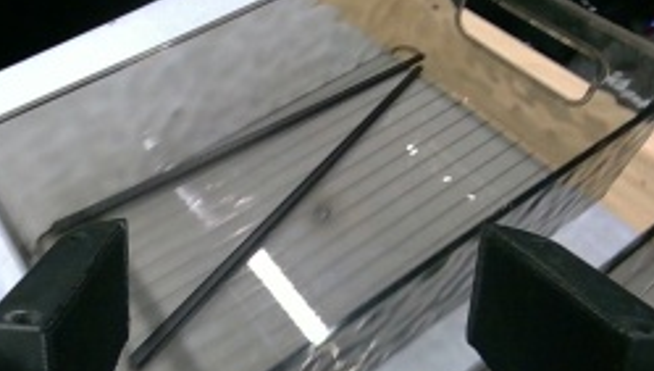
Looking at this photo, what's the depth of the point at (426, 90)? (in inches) I'd say 13.7 in.
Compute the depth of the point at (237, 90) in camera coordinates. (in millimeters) 304 mm, roughly.
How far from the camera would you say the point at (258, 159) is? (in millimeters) It's roughly 308 mm from the lens.
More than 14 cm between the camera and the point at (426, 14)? yes
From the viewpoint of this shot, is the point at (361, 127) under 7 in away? no
